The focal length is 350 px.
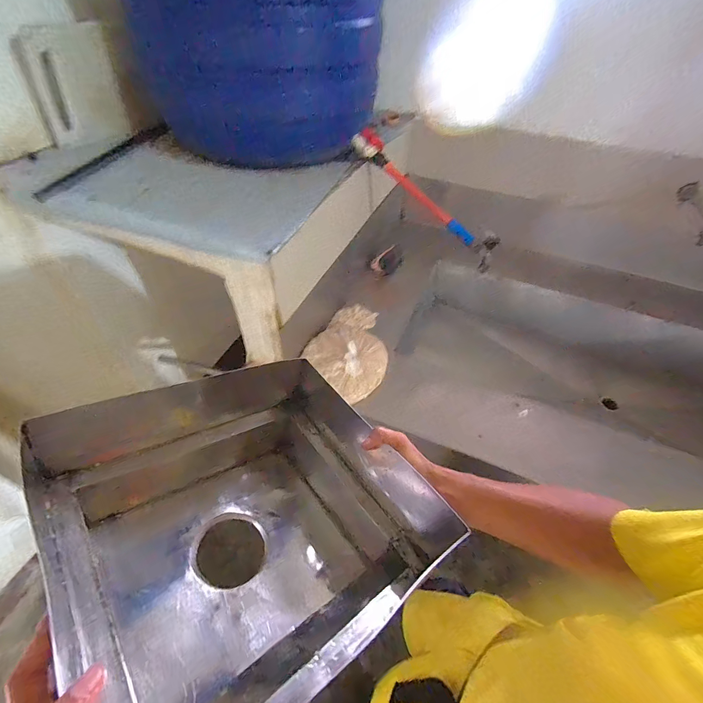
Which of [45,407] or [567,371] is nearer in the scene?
[45,407]

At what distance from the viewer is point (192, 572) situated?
1.501ft

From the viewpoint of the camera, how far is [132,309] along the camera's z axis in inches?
49.32

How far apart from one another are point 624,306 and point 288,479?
1509mm

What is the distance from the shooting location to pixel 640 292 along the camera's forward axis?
130.7cm

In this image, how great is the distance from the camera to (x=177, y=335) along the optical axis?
1.431 metres

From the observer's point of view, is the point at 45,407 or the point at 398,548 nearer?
the point at 398,548

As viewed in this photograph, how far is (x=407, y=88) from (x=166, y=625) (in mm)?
1552

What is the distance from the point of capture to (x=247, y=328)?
82.5cm

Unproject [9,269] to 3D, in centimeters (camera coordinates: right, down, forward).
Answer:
(-86.0, -20.7, 88.7)

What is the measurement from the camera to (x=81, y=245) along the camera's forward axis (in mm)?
1038

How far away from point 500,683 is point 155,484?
1.629 feet

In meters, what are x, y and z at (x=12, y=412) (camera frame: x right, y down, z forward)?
(-0.911, 0.163, 0.948)

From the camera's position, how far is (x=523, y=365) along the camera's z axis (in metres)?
1.315

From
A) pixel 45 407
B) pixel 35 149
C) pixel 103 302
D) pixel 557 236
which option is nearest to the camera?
pixel 35 149

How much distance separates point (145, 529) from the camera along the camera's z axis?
0.486 metres

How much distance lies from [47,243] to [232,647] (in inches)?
42.42

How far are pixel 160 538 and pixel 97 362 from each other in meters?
0.915

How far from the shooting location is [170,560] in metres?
0.460

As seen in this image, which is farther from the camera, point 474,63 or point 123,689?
point 474,63

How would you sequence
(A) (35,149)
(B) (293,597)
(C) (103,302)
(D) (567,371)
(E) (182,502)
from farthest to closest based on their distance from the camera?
(D) (567,371), (C) (103,302), (A) (35,149), (E) (182,502), (B) (293,597)

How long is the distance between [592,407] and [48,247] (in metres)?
1.718

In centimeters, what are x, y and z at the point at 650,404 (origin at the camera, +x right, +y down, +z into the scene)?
(105.0, 18.4, 123.8)
